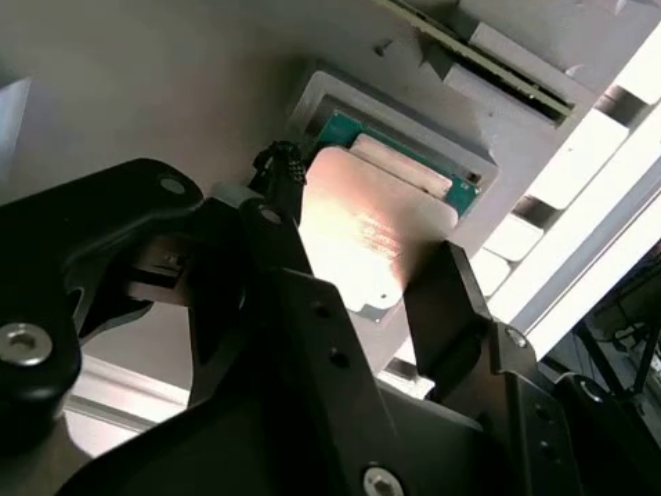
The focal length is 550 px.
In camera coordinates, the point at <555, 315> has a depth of 20.2 cm.
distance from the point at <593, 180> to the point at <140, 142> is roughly 14.0 cm
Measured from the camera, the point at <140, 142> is 15.9 cm away.
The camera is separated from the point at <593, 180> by 17.4 cm.
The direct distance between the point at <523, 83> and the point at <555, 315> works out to 10.6 cm.
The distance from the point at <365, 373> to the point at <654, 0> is 10.4 cm.
